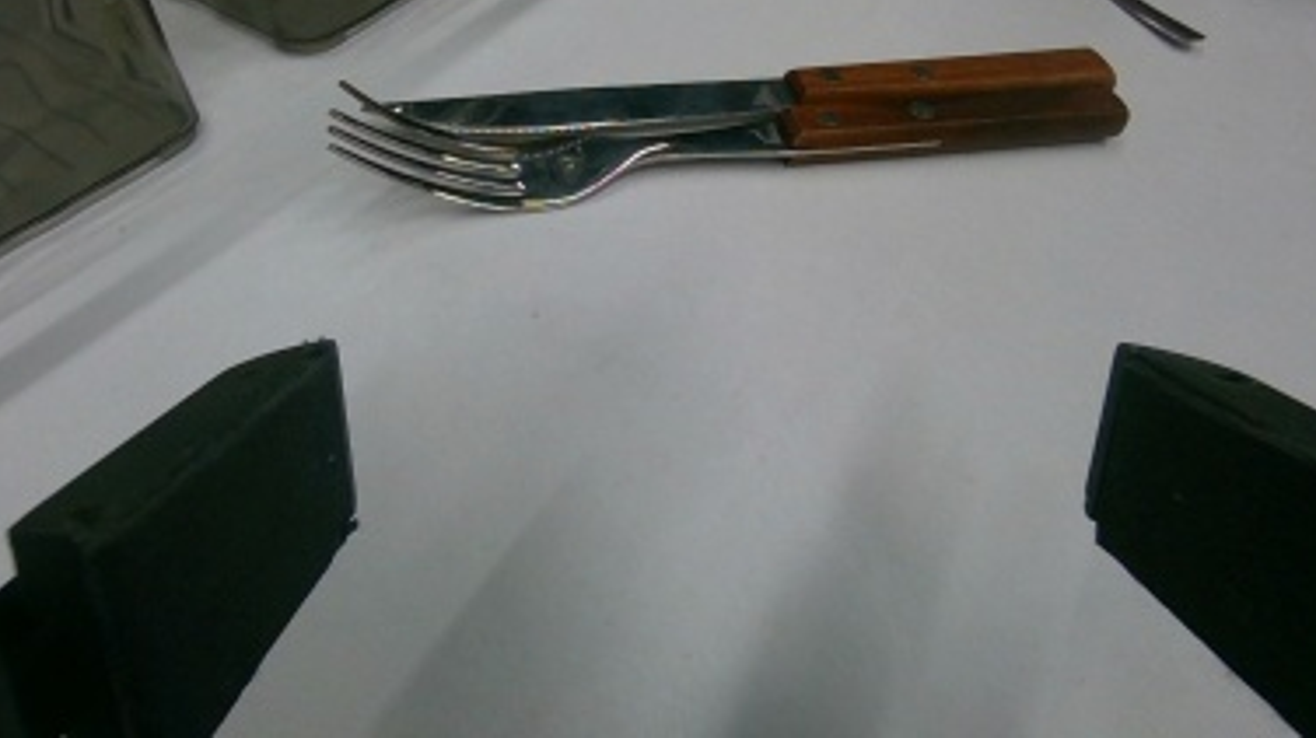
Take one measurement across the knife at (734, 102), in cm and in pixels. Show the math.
Physical size ≈ 18.2 cm
Edge pixels: (430, 125), (1114, 75)
Size in the image = √((1114 − 430)² + (125 − 75)²) = 686 px
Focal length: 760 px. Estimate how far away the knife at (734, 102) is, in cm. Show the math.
Depth = focal length × physical size / size in the image = 760 × 18.2 / 686 = 20.2 cm
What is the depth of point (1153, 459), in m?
0.07
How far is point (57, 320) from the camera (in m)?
0.14
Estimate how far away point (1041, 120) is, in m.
0.20
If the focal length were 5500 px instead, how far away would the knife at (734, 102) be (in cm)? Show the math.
Depth = focal length × physical size / size in the image = 5500 × 18.2 / 686 = 145.9 cm
